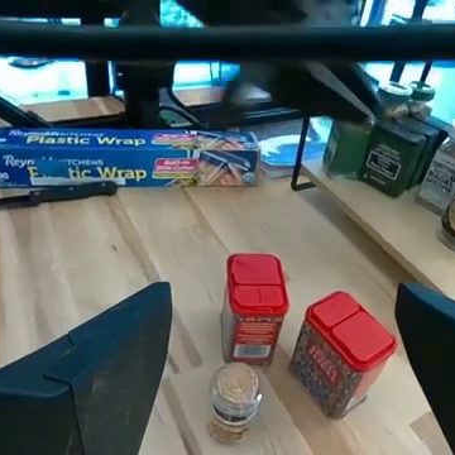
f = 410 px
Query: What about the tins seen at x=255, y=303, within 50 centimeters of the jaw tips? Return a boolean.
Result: True
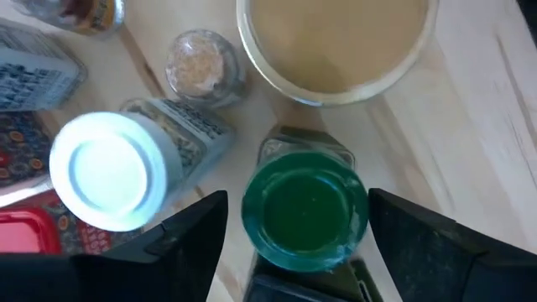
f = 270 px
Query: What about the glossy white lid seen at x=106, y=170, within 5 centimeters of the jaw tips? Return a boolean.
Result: False
